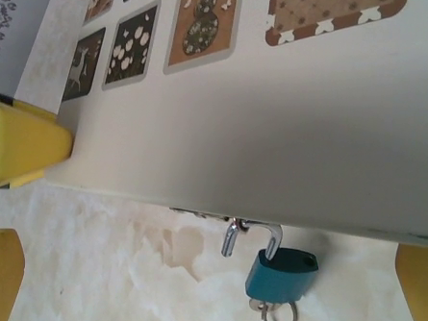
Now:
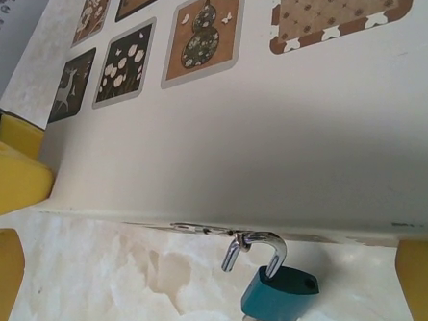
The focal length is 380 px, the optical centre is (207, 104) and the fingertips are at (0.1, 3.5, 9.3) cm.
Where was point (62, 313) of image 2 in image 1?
[85, 306]
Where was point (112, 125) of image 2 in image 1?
[119, 108]
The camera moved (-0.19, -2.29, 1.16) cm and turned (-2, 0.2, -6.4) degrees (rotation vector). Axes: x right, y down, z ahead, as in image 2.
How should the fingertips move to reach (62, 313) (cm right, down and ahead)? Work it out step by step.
Same point in image 1: (85, 306)
Lens distortion: small
With the camera's turn undone = (85, 306) rotated by (2, -0.2, 6.4) degrees = (65, 275)
Parallax in y = 275 - 313 = -38 px
Pixels from centre = 275 - 104 = 171 px
Depth = (focal length * move down - pixels from centre * move ahead) / parallax = (380 * (-2.29) - 171 * 1.16) / (-38) = (-870.2 - 198.36) / (-38) = -1068.56 / (-38) = 28.1 cm
Right of the camera: about -11.0 cm
Down from the camera: about 15.6 cm
From the fingertips = (right, down, depth) - fingertips = (-11.0, 15.6, 28.1) - (0.1, 3.5, 9.3) = (-11.1, 12.1, 18.8) cm
Between the fingers? no
